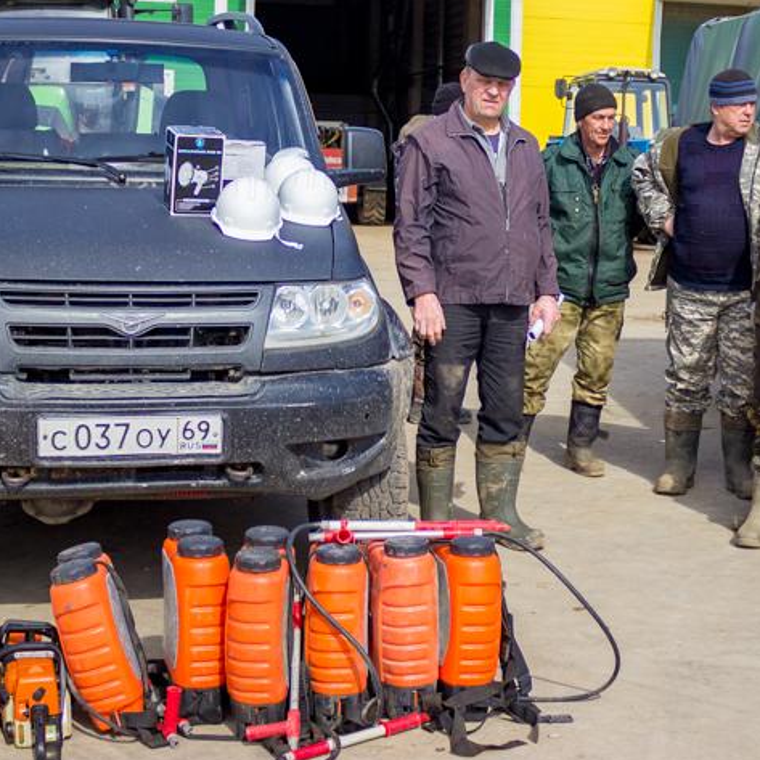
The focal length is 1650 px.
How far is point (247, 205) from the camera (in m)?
5.461
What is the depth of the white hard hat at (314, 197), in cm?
562.9
